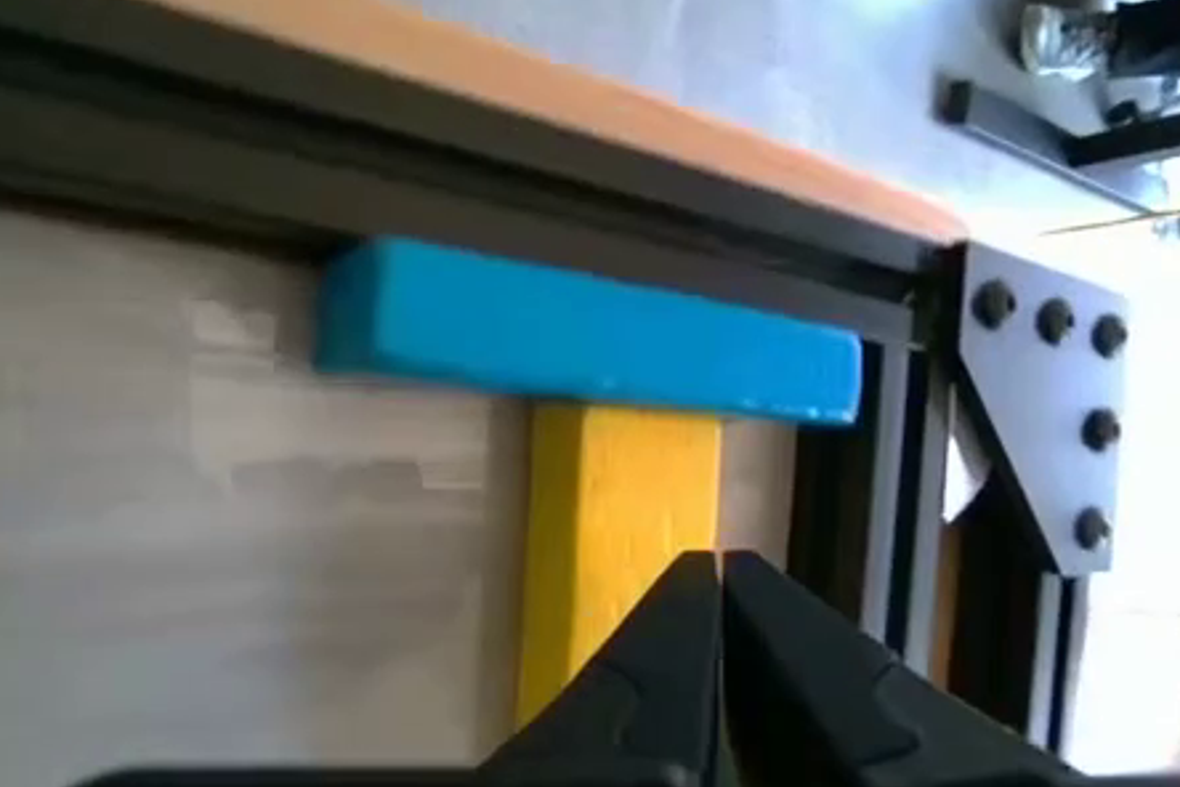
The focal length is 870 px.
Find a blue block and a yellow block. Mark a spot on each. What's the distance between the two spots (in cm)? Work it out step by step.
Blue block: pixel (596, 346), depth: about 11.8 cm
Yellow block: pixel (615, 522), depth: about 12.9 cm
Difference across the image: about 2.5 cm
Depth difference = 12.9 - 11.8 = 1.1 cm
Total distance = sqrt(difference across the image^2 + depth difference^2) = sqrt(2.5^2 + 1.1^2) = 2.7 cm
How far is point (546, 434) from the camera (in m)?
0.132
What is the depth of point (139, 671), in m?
0.108
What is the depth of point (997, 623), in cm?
18.7
